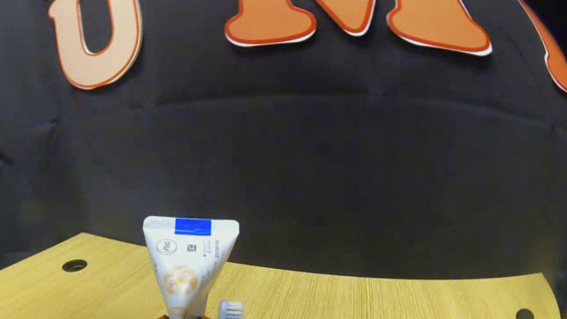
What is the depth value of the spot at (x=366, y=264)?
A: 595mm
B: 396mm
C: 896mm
B
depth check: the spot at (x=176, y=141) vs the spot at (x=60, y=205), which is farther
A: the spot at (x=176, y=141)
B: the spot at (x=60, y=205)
B
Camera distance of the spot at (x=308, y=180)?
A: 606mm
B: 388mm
B
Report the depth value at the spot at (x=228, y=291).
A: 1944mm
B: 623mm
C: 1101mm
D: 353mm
D
